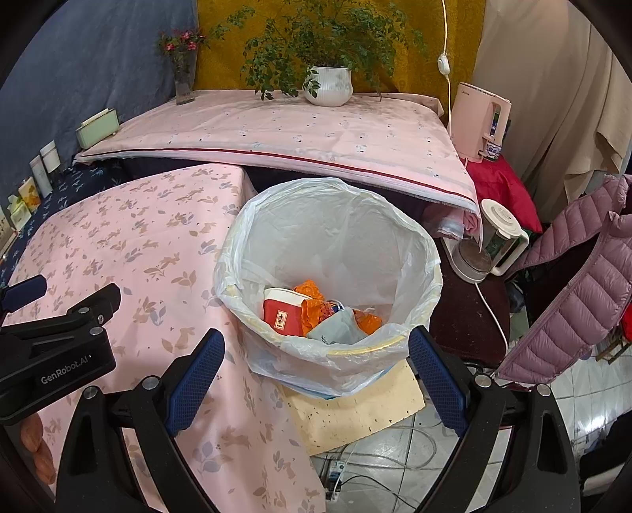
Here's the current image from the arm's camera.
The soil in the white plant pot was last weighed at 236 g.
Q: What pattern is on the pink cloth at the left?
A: Leaves and flowers
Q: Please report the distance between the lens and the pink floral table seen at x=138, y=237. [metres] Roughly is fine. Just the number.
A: 0.29
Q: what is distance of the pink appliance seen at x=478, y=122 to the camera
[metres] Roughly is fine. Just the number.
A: 0.51
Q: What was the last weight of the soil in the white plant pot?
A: The soil was last weighed at 236 g.
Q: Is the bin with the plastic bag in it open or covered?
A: Open
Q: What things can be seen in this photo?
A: A lined bin with rubbish in it, pink patterned cloths, a leafy plant in a white pot, a vase of flowers, a pink kettle, a glass jug with a white handle, a quilted purple jacket and black gripper arms.
